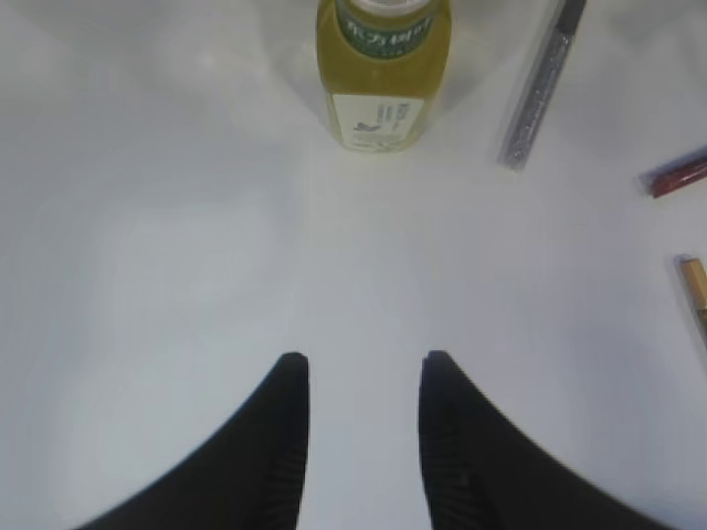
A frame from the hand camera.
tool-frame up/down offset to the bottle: up 7 cm
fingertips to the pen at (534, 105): 30 cm
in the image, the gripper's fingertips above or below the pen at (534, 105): below
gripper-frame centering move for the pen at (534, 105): right 12 cm / up 3 cm
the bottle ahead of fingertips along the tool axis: 13 cm
